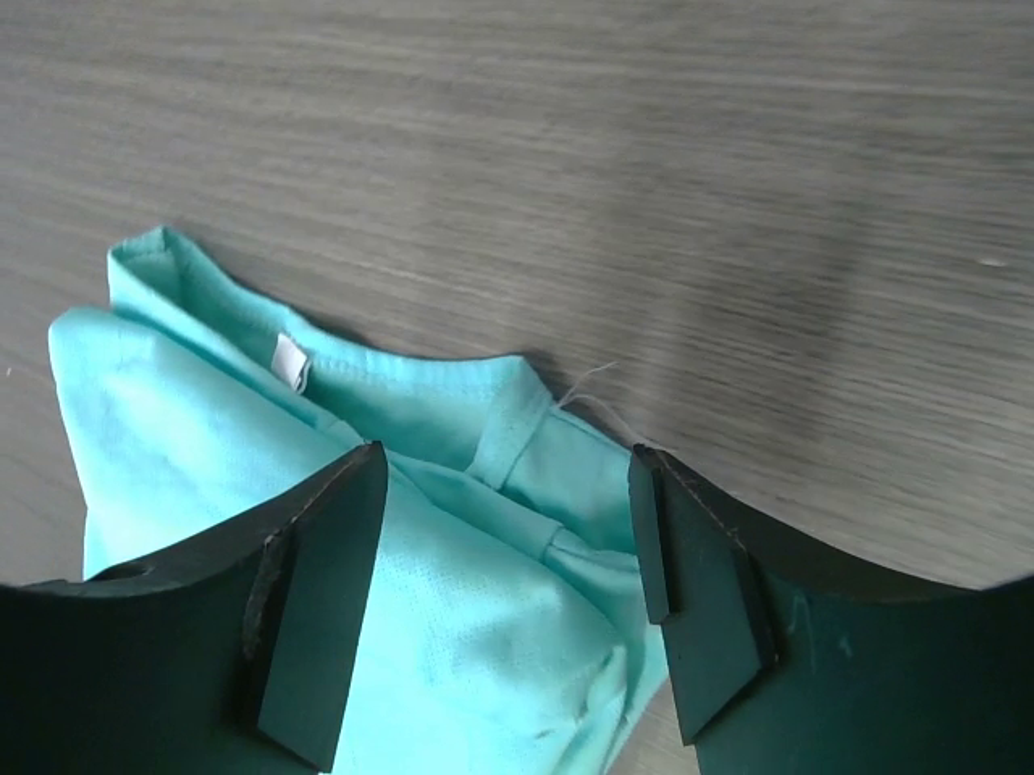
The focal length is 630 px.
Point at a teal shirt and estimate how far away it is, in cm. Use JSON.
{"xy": [511, 654], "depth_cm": 17.0}
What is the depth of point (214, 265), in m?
0.248
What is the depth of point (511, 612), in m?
0.171
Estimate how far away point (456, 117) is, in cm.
19.0
